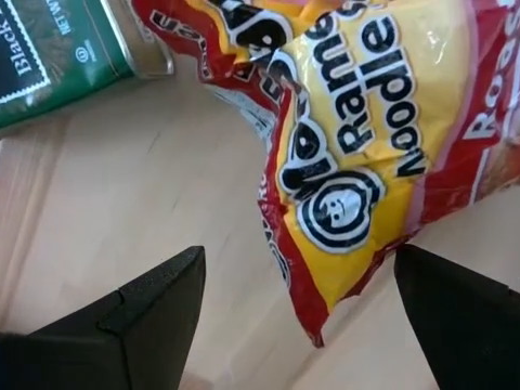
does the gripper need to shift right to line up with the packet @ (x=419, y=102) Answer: yep
